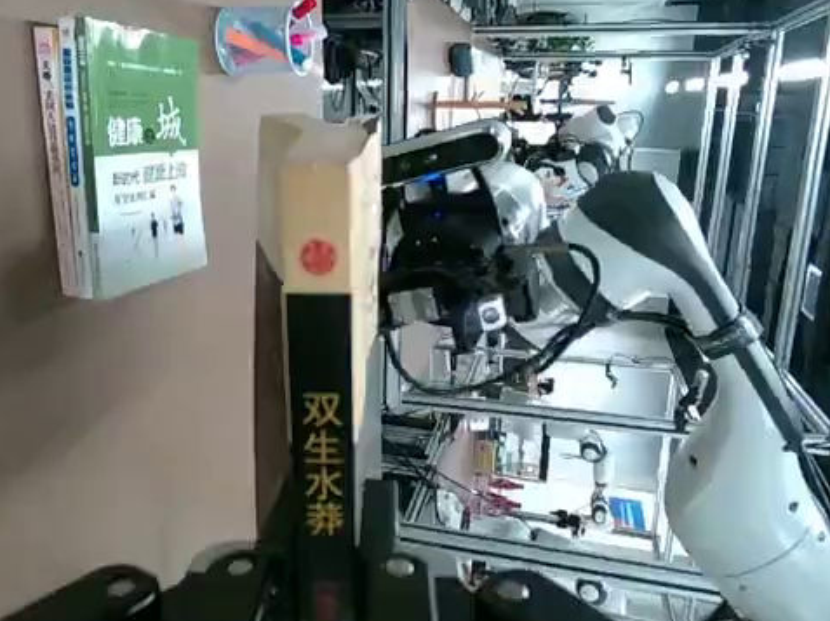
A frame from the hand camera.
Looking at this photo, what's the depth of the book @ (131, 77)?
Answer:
23.9 in
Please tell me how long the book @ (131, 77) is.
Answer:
9.3 in
